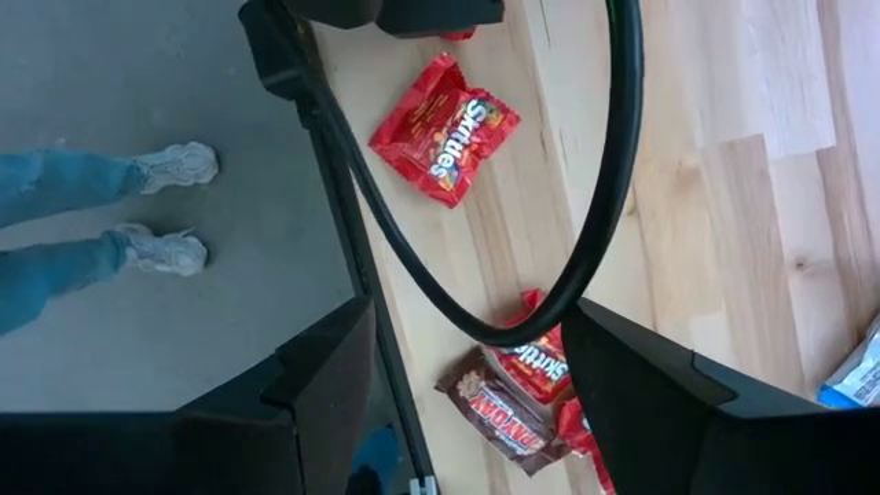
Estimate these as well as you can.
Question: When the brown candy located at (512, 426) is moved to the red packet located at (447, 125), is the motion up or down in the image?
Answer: up

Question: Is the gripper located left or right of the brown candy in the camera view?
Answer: left

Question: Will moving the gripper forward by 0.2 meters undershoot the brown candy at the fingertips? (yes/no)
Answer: no

